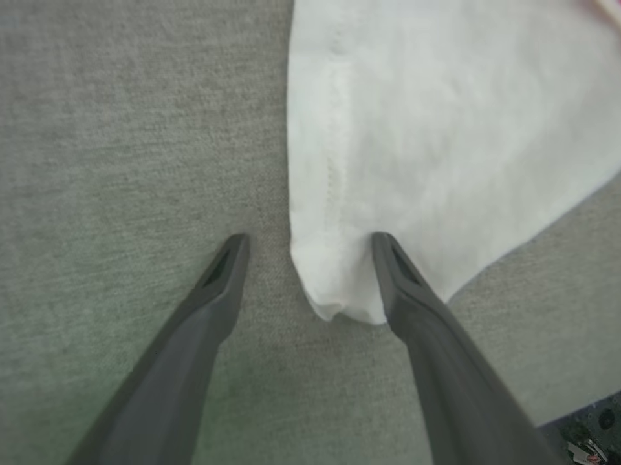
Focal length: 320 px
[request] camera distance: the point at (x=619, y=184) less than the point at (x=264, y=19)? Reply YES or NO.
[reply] NO
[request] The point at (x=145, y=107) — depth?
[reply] 7.7 centimeters
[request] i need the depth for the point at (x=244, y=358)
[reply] 9.2 centimeters
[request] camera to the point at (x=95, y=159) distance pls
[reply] 7.6 centimeters
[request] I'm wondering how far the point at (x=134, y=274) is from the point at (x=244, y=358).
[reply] 3.9 centimeters
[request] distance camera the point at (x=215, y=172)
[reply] 8.2 centimeters
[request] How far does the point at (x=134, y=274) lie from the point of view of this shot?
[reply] 8.2 centimeters
